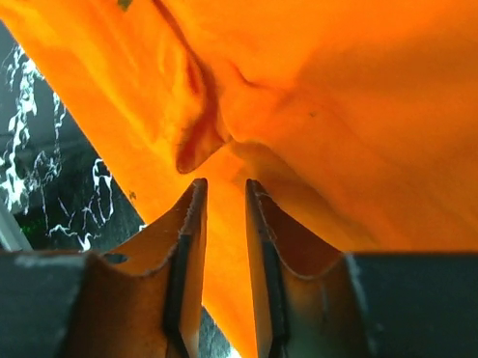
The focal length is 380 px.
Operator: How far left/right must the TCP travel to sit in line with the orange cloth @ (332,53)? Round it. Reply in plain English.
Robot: The lateral shift required before the jaws line up with the orange cloth @ (332,53) is 3 centimeters to the right.
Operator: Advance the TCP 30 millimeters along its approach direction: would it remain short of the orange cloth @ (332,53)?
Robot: Nope
